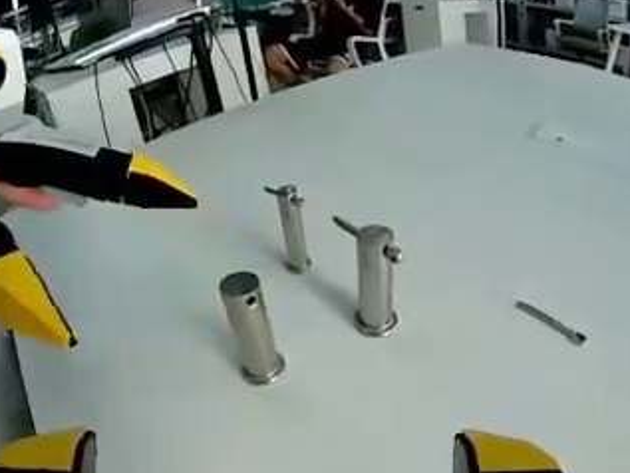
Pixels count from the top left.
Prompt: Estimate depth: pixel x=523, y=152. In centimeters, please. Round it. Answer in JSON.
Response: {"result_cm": 43}

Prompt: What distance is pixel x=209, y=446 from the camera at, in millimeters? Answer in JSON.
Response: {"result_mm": 190}

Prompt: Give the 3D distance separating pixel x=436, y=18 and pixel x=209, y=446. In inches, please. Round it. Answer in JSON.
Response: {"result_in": 146}

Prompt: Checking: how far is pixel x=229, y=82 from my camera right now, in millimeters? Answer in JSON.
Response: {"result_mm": 2070}

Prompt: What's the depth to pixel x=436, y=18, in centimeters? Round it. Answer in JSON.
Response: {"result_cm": 314}

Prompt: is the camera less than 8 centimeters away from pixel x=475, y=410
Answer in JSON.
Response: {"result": false}

